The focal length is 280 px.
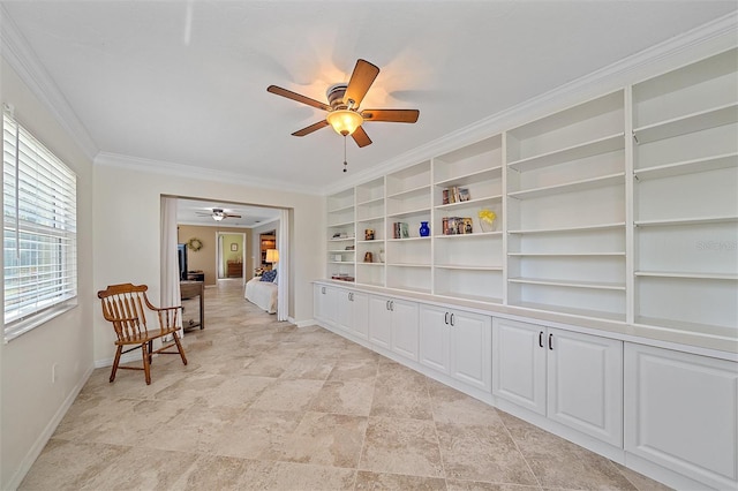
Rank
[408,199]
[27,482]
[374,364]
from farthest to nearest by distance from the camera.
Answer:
1. [408,199]
2. [374,364]
3. [27,482]

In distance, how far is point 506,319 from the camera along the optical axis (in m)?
2.21

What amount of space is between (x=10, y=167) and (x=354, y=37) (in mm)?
2089

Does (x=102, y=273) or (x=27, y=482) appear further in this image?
(x=102, y=273)

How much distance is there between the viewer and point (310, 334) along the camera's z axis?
4.37 metres

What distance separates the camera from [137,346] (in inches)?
132

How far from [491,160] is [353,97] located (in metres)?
1.80

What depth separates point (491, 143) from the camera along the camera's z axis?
2.69m

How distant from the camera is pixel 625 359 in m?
1.65

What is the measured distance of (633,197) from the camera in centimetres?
180

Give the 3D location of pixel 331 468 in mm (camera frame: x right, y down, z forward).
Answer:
(-225, 1337, 1684)

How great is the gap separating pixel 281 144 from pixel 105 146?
6.38 feet

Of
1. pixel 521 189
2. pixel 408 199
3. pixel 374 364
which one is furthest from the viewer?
pixel 408 199

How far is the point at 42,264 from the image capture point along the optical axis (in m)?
1.99

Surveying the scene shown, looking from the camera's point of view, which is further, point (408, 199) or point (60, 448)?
point (408, 199)

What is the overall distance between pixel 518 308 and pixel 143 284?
13.9 feet

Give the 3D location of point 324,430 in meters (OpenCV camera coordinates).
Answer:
(-0.32, 1.34, 2.04)

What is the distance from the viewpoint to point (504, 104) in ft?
7.41

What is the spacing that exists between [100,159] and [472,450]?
466cm

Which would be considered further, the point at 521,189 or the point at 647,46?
the point at 521,189

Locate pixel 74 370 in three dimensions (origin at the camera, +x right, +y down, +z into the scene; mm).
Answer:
(-2611, 1109, 2490)

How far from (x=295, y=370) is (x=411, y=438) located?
1.55 metres

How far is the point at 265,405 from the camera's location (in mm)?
2371
